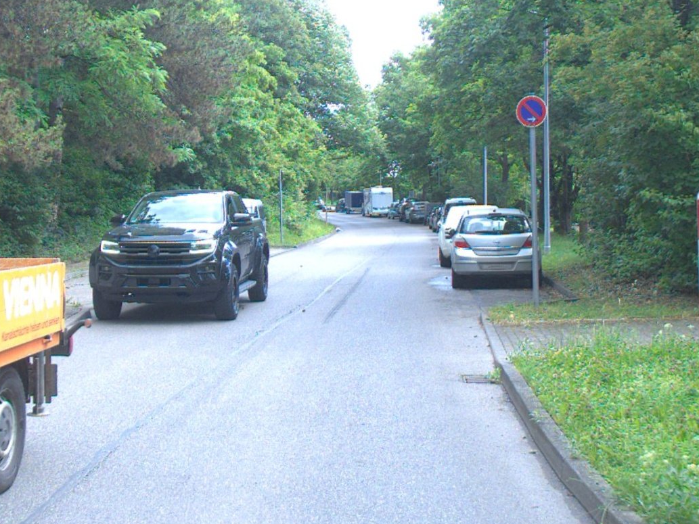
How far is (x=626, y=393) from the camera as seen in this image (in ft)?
24.2

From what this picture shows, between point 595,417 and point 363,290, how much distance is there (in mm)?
13459

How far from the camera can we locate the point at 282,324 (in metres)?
14.7

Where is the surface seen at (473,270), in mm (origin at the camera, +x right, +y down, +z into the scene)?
(2301, 145, 20732)

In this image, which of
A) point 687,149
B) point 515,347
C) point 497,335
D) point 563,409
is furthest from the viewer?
point 687,149

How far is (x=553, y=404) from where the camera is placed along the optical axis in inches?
315

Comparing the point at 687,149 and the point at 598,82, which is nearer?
the point at 687,149

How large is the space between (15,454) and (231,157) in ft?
125

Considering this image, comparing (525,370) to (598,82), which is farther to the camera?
(598,82)

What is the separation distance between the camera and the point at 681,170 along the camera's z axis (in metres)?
15.0

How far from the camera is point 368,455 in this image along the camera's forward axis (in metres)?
6.98

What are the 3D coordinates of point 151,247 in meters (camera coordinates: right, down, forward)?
(-2.75, -0.19, 15.06)

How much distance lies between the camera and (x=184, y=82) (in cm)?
2980

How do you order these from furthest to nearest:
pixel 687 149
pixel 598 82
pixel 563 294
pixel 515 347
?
pixel 563 294, pixel 598 82, pixel 687 149, pixel 515 347

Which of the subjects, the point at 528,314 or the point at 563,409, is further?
the point at 528,314

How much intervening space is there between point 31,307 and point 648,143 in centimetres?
1089

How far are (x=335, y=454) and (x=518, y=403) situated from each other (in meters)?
2.18

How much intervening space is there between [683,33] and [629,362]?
10.6 meters

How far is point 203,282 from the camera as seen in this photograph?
1503 cm

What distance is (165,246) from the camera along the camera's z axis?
48.8 feet

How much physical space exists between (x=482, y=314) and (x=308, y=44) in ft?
208

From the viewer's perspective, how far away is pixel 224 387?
9.56m

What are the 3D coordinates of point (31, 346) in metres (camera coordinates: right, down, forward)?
(-1.78, 0.45, 6.02)
